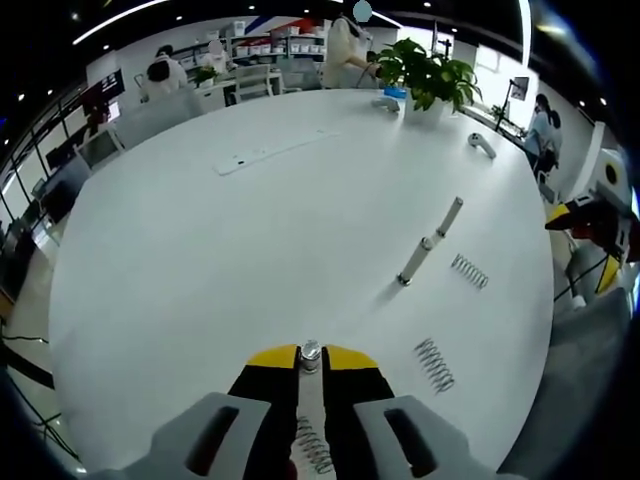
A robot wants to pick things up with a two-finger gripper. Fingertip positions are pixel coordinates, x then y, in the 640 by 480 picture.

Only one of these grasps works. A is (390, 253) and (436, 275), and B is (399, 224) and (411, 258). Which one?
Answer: A

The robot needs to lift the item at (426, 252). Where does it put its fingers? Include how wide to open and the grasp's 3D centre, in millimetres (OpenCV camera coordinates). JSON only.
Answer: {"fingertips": [[405, 247], [423, 281]], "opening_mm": 39, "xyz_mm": [92, 14, 180]}

